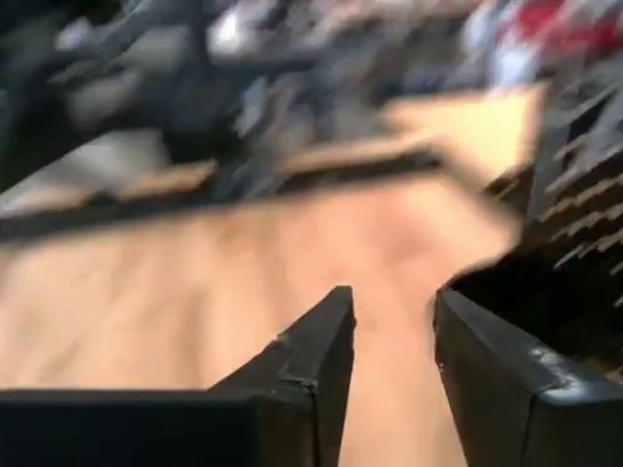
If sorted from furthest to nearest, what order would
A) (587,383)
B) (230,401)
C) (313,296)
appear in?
1. (313,296)
2. (587,383)
3. (230,401)

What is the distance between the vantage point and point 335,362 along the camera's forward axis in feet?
0.255

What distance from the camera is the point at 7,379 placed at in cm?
42.0

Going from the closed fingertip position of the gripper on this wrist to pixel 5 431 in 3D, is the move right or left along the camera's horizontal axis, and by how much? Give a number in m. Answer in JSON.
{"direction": "left", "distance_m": 0.047}

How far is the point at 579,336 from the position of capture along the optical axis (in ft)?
0.931

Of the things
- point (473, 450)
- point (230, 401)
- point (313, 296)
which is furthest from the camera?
point (313, 296)

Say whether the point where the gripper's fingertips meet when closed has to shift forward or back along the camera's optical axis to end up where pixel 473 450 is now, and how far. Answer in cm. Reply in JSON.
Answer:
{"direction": "back", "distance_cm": 3.1}

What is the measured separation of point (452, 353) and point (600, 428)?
0.148ft

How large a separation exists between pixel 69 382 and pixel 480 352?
0.440 metres

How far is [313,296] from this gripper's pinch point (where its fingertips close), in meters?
0.384

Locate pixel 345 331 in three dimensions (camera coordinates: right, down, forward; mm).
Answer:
(7, 20, 86)

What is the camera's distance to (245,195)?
2.303 ft

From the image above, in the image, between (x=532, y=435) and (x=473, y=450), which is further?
(x=473, y=450)

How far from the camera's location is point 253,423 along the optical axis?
37mm

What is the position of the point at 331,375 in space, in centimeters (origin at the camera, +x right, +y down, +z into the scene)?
(0.4, 2.6, 7.5)

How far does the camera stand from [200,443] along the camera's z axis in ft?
0.118

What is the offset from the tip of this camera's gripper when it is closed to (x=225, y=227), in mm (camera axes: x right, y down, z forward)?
(-149, -28, 541)

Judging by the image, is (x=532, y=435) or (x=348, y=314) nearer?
(x=532, y=435)

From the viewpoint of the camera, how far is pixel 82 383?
407mm

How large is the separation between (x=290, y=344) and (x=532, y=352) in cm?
4.1

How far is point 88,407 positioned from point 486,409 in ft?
0.201

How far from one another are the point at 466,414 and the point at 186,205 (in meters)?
0.652

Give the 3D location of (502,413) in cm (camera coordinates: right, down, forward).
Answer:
(3.0, 2.8, 6.3)

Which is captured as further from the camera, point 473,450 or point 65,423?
point 473,450

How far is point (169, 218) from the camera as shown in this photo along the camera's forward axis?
2.253ft

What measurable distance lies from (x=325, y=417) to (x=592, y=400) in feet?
0.132

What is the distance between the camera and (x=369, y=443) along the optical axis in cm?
32.0
